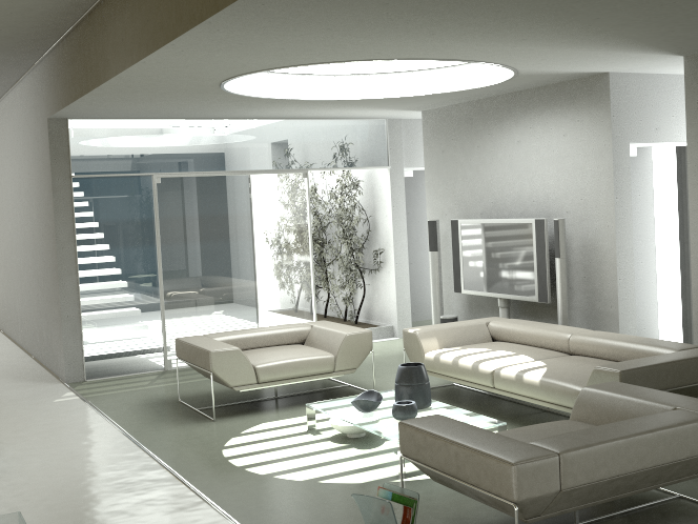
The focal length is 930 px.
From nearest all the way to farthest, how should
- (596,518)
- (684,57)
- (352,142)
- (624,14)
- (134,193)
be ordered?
(596,518), (624,14), (684,57), (134,193), (352,142)

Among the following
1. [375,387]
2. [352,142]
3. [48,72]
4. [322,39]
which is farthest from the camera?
[352,142]

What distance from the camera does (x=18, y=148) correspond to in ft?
38.3

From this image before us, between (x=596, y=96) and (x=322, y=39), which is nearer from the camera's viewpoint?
(x=322, y=39)

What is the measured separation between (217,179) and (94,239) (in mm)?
1455

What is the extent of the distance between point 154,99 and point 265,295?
9.92ft

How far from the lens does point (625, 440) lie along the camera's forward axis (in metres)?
4.17

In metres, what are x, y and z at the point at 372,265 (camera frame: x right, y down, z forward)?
(0.31, 0.05, 11.98)

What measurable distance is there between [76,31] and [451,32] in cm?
384

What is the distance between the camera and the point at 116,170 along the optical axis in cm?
995

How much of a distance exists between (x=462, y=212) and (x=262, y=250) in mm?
2328

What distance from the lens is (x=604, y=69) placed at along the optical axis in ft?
25.0

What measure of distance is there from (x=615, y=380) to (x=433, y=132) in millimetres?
5183

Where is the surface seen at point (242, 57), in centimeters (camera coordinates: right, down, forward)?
(-71, -136, 624)

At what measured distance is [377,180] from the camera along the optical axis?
38.3 feet

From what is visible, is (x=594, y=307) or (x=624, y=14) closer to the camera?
(x=624, y=14)

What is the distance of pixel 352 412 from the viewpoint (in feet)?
22.0

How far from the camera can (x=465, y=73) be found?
8562 mm

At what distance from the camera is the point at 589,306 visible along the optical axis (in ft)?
27.0

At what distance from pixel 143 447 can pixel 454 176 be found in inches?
185

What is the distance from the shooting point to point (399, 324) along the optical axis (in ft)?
37.8

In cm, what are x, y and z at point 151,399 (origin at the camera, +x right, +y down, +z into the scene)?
(-179, 125, 871)

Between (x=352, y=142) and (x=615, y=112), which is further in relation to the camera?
(x=352, y=142)
